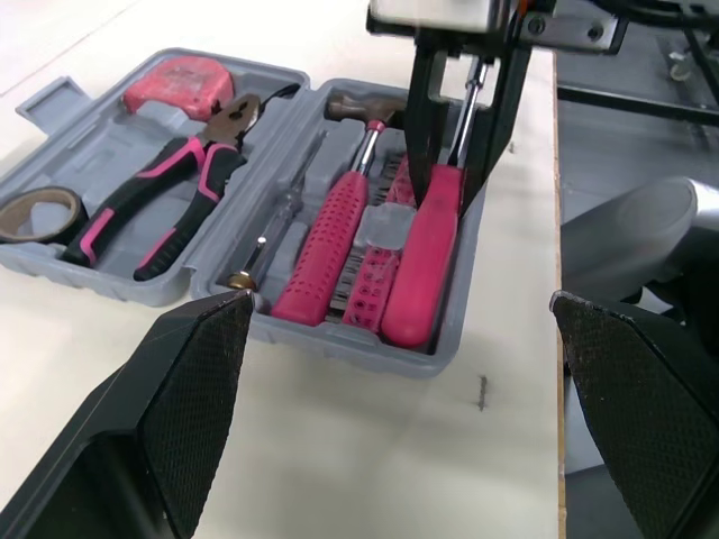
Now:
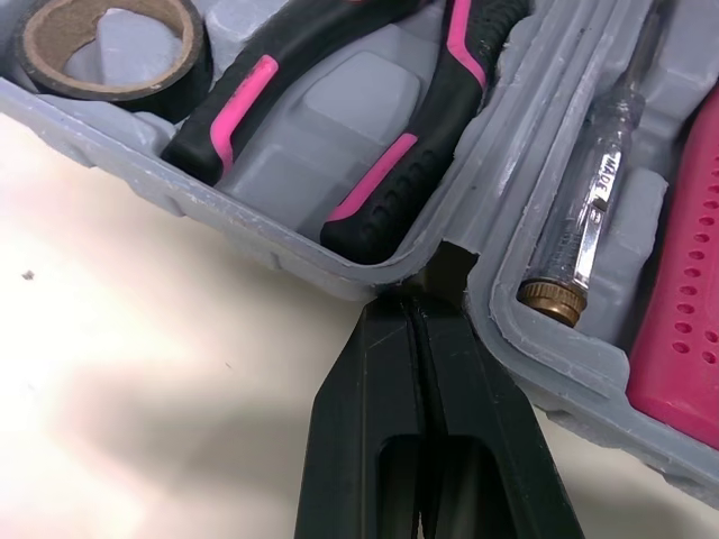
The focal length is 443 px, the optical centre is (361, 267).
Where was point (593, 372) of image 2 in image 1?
[373, 357]
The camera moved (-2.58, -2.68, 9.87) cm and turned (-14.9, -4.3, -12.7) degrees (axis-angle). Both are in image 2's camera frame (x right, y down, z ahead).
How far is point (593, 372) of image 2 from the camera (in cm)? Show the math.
In image 1: (373, 357)
Lens distortion: small
Corrected for the turn = (373, 357) rotated by (14.9, 4.3, 12.7) degrees = (399, 246)
Parallax in x = 399 - 593 = -194 px
Pixels from centre = 399 - 361 = 38 px
Depth = (focal length * move right - pixels from centre * move ahead) / parallax = (443 * (-2.58) - 38 * 9.87) / (-194) = (-1142.94 - 375.06) / (-194) = -1518 / (-194) = 7.8 cm
